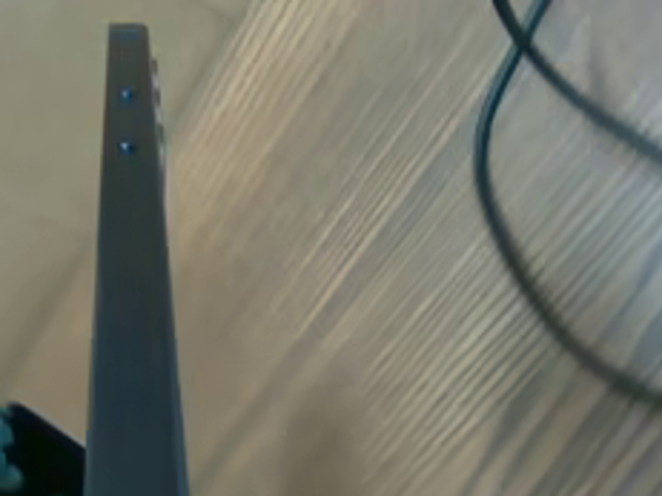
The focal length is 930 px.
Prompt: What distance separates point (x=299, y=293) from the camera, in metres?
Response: 0.424m

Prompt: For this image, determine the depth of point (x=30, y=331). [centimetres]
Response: 53.8cm

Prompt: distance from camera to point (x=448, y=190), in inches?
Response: 15.4in

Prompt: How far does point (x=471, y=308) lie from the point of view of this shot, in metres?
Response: 0.370m

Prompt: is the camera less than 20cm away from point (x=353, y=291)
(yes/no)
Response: No

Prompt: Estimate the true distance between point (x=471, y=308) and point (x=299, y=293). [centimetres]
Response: 8.6cm

